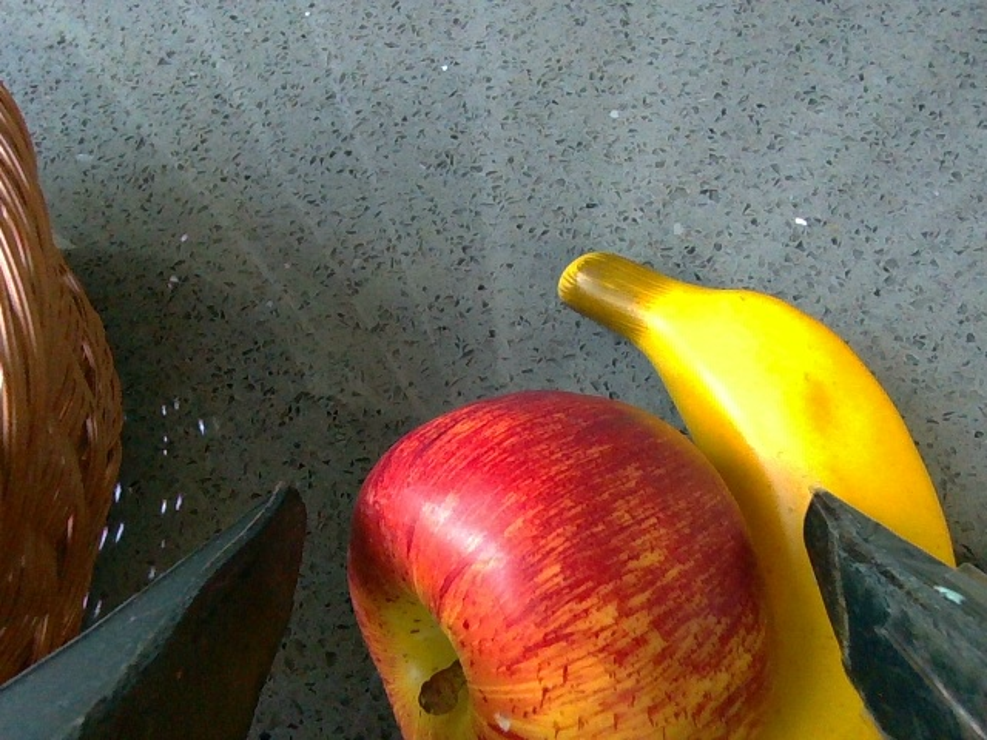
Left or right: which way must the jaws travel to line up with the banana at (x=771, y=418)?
right
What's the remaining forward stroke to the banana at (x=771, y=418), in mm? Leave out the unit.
29
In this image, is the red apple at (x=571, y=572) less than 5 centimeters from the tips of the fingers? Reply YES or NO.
YES.
